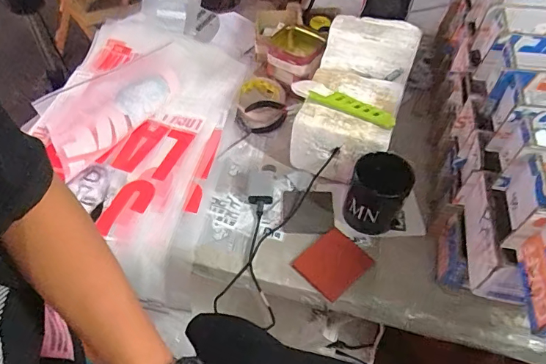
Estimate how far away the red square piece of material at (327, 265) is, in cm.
62.5
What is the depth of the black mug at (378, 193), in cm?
63.5
